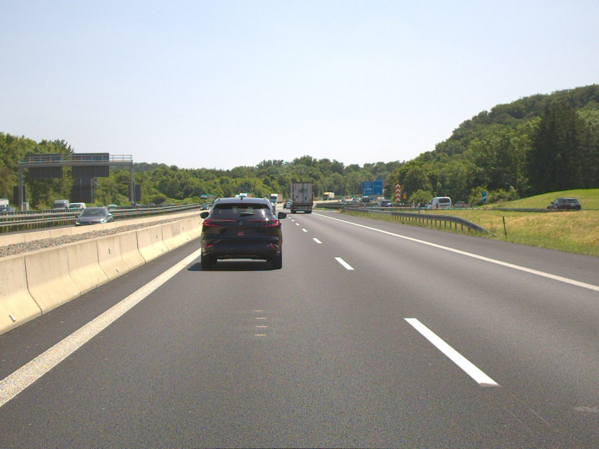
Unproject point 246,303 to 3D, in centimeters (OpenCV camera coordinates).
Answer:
(-78, 114, 1871)

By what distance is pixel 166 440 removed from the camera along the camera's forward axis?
820cm

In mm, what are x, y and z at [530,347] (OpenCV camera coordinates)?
(2414, 1274, 13446)

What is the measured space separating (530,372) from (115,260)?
14.2m

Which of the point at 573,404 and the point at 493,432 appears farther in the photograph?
the point at 573,404

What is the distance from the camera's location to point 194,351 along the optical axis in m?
12.9

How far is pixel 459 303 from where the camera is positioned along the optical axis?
18.9 meters

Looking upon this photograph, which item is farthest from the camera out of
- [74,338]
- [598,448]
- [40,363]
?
[74,338]

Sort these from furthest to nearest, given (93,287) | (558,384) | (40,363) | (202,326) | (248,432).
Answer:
(93,287), (202,326), (40,363), (558,384), (248,432)

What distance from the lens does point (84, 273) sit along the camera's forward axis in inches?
809

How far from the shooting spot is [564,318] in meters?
16.7

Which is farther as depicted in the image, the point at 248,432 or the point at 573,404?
the point at 573,404

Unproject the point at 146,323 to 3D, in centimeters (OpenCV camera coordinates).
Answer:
(-188, 121, 1579)

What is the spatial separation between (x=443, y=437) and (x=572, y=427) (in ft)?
3.18

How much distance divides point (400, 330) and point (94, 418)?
6.72m

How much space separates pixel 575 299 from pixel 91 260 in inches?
314

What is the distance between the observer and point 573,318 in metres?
16.7

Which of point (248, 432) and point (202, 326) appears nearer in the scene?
point (248, 432)

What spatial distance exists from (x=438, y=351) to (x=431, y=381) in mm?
2238

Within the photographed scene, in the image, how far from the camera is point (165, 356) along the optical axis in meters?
12.3

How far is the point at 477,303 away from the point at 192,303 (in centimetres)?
420

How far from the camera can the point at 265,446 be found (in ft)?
26.1

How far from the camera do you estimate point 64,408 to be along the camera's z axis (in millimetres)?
9382
